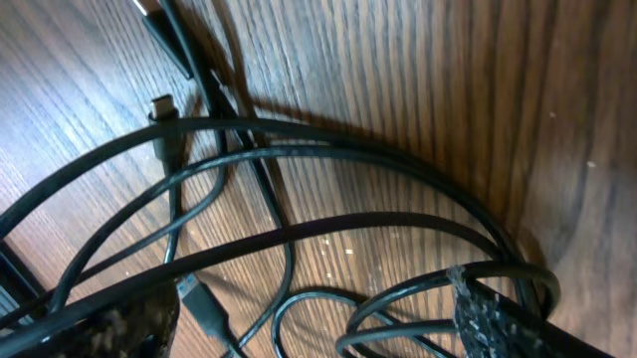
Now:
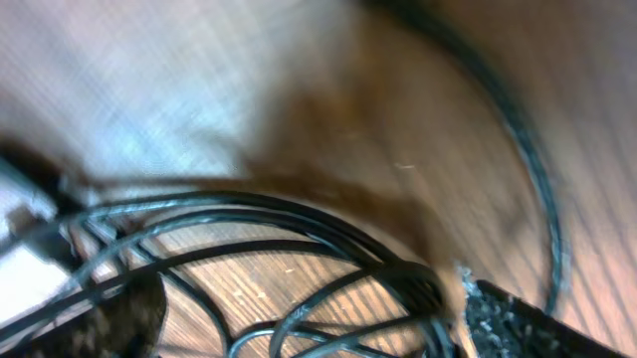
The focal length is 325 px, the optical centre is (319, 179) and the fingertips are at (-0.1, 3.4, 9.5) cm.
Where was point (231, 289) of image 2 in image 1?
[321, 236]
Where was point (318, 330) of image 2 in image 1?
[391, 315]
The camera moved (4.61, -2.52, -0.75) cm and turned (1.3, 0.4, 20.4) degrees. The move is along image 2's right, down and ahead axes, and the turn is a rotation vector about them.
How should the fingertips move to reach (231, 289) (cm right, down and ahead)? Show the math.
In image 1: (321, 236)
Lens distortion: small
Corrected for the turn = (321, 236) rotated by (-1.3, -0.4, -20.4) degrees = (340, 240)
Shift in x = 340 - 231 = 109 px
Pixels from centre = 340 - 319 = 21 px
Depth = (focal length * move right - pixels from centre * move ahead) / shift = (325 * 4.61 - 21 * (-0.75)) / 109 = (1498.25 - (-15.75)) / 109 = 1514 / 109 = 13.9 cm
Right of the camera = (x - centre x) * depth / focal length = (231 - 319) * 13.9 / 325 = -3.8 cm
Down from the camera = (y - centre y) * depth / focal length = (289 - 179) * 13.9 / 325 = 4.7 cm
From the fingertips = (right, down, depth) - fingertips = (-3.8, 4.7, 13.9) - (-0.1, 3.4, 9.5) = (-3.7, 1.3, 4.4) cm
Between the fingers? no
